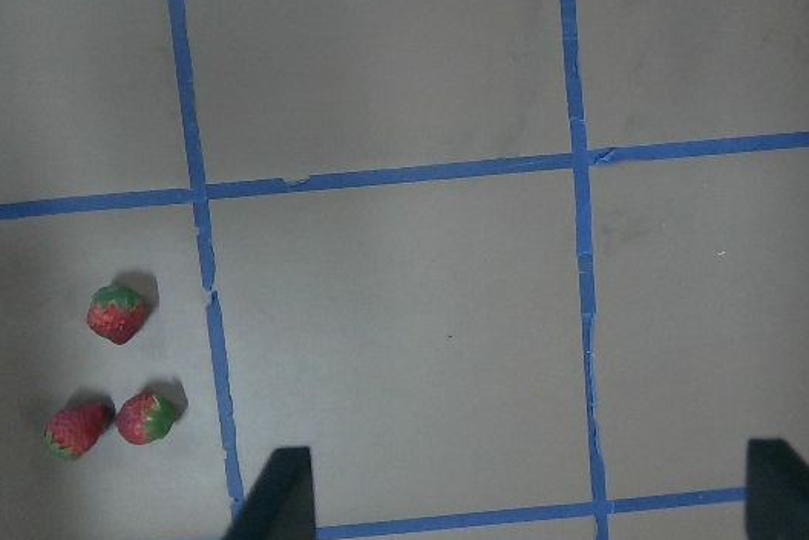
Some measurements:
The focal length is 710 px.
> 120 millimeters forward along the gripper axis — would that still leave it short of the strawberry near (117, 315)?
Yep
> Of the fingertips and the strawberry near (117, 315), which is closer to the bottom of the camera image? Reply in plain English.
The fingertips are closer to the bottom edge than the strawberry near (117, 315).
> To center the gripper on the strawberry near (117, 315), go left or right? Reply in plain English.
From what I can see, left.
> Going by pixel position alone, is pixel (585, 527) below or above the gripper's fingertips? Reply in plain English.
In the camera image, pixel (585, 527) is below the gripper's fingertips.
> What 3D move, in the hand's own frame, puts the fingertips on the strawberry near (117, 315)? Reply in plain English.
You'd move 229 millimeters to the left, 38 millimeters down and 265 millimeters forward.
